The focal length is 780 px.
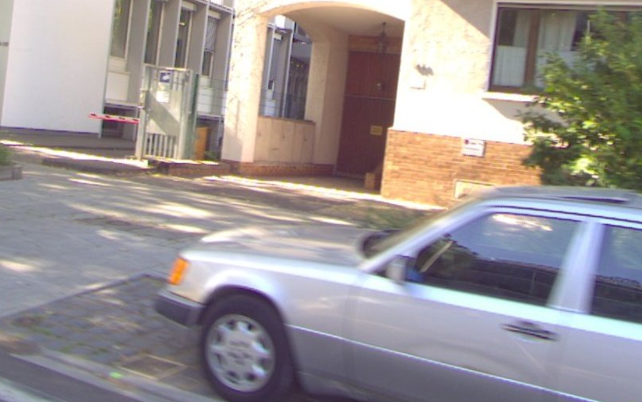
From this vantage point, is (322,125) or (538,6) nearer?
(538,6)

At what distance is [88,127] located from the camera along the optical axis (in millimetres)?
24900

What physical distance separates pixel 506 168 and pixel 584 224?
11.4m

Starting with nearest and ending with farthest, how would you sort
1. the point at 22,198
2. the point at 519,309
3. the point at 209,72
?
the point at 519,309 → the point at 22,198 → the point at 209,72

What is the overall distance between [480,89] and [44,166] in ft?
28.7

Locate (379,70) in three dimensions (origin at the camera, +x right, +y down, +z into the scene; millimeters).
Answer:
(1704, -3705, 22823)

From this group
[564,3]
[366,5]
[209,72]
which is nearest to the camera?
[564,3]

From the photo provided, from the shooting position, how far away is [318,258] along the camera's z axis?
4531mm

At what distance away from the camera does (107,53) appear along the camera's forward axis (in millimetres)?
25190

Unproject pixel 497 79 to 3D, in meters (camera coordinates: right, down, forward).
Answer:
(3.47, -2.33, 15.56)

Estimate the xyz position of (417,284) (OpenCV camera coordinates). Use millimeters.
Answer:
(519, 428, 4299)

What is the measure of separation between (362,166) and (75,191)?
1257cm

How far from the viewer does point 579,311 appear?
12.8 feet

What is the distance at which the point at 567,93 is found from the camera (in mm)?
11095

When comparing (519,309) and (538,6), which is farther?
(538,6)

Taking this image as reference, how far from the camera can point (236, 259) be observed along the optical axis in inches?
182

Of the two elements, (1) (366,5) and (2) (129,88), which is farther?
(2) (129,88)

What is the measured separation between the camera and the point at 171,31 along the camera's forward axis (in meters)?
28.6

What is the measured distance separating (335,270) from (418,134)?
11793 mm

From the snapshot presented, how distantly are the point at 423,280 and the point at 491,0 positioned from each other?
12058mm

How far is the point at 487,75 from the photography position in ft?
50.5

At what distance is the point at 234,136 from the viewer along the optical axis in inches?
724

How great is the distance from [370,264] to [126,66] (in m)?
24.3
